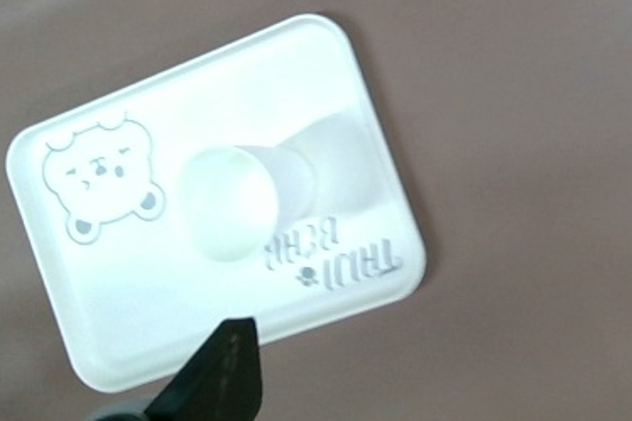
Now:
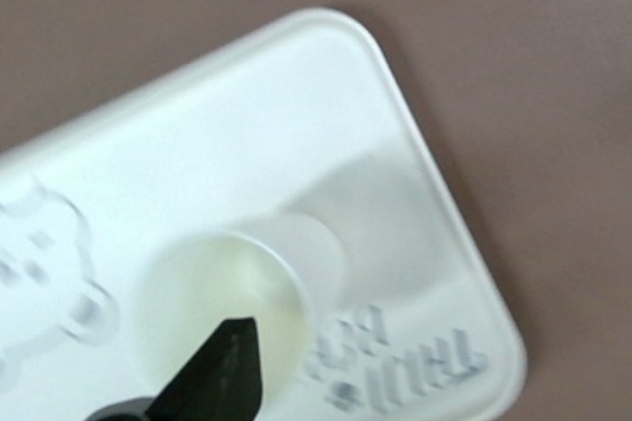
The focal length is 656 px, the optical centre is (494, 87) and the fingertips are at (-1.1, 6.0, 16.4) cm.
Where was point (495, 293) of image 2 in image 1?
[411, 217]
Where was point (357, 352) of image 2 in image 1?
[318, 247]
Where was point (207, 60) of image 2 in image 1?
[237, 40]
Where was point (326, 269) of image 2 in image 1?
[302, 189]
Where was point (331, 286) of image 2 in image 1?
[304, 200]
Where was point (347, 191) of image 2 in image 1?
[320, 137]
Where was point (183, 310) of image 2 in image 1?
[206, 201]
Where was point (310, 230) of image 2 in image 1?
[293, 161]
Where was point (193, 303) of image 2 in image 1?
[213, 196]
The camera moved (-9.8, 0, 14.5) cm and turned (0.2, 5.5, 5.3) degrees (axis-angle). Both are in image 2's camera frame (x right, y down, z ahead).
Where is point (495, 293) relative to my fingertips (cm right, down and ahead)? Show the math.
Match in image 1: (411, 217)
Lens distortion: small
Without the rotation = (411, 217) rotated by (-0.2, -5.5, -5.3) degrees = (359, 232)
Shift in x = 359 - 495 = -136 px
Pixels from centre = 359 - 494 = -135 px
Depth = (focal length * move right - pixels from centre * move ahead) / shift = (656 * (-9.8) - (-135) * 14.5) / (-136) = (-6428.8 - (-1957.5)) / (-136) = -4471.3 / (-136) = 32.9 cm
Right of the camera = (x - centre x) * depth / focal length = (495 - 494) * 32.9 / 656 = 0.1 cm
Down from the camera = (y - centre y) * depth / focal length = (293 - 87) * 32.9 / 656 = 10.3 cm
From the fingertips = (right, down, depth) - fingertips = (0.1, 10.3, 32.9) - (-1.1, 6.0, 16.4) = (1.2, 4.3, 16.5) cm
Between the fingers? no
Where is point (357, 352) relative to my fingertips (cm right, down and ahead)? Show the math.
Match in image 1: (318, 247)
Lens distortion: small
Without the rotation = (318, 247) rotated by (-0.2, -5.5, -5.3) degrees = (265, 273)
Shift in x = 265 - 357 = -92 px
Pixels from centre = 265 - 494 = -229 px
Depth = (focal length * move right - pixels from centre * move ahead) / shift = (656 * (-9.8) - (-229) * 14.5) / (-92) = (-6428.8 - (-3320.5)) / (-92) = -3108.3 / (-92) = 33.8 cm
Right of the camera ≈ -7.1 cm
Down from the camera ≈ 13.8 cm
From the fingertips = (right, down, depth) - fingertips = (-7.1, 13.8, 33.8) - (-1.1, 6.0, 16.4) = (-6.0, 7.8, 17.4) cm
Between the fingers? no
